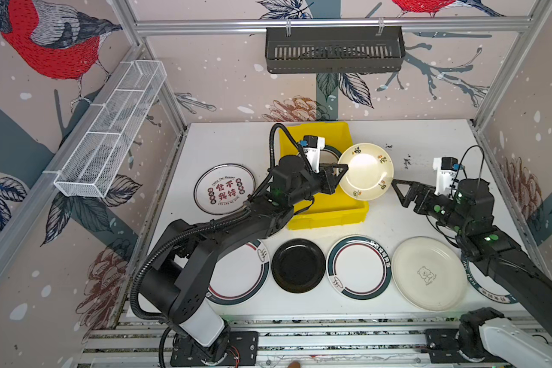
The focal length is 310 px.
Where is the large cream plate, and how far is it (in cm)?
(429, 272), 86.3 cm
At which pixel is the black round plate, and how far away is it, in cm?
(298, 265), 86.5 cm
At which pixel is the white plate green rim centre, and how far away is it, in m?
(358, 267), 0.865 m
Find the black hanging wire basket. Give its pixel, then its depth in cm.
(302, 49), 97.6 cm
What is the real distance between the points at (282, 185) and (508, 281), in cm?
49.4
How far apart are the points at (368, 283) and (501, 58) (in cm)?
87.7
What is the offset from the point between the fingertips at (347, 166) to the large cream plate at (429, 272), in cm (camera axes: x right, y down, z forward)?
23.2, 29.2, 3.0
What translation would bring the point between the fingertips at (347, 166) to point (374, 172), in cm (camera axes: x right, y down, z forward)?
7.4, 1.5, 0.1
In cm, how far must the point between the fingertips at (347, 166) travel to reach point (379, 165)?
8.9
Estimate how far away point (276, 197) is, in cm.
69.4
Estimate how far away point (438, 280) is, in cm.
84.8
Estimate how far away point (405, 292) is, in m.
0.83
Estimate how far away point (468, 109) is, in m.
1.24
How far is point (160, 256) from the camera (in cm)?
43.0
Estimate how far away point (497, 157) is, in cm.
118.5
